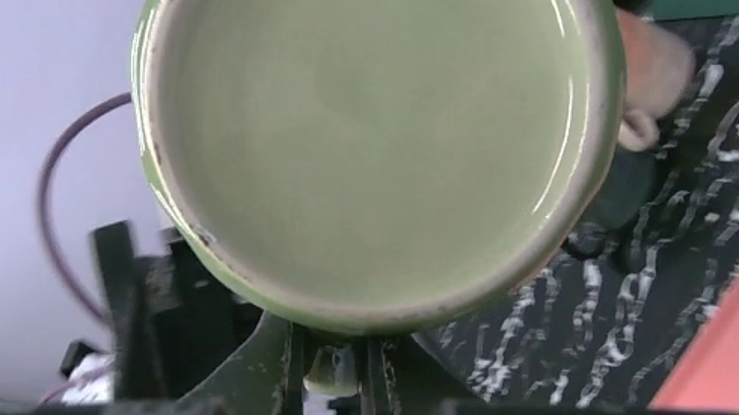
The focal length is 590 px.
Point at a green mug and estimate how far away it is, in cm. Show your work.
Position in the image: (377, 55)
Edges: (133, 91), (623, 91)
Span in the image = 623 - 133 = 490 px
Real span: about 7.5 cm
Depth = focal length * real span / span in the image = 590 * 7.5 / 490 = 9.0 cm
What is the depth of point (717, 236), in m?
0.423
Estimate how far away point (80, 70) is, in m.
0.740
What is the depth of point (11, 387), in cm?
84.0
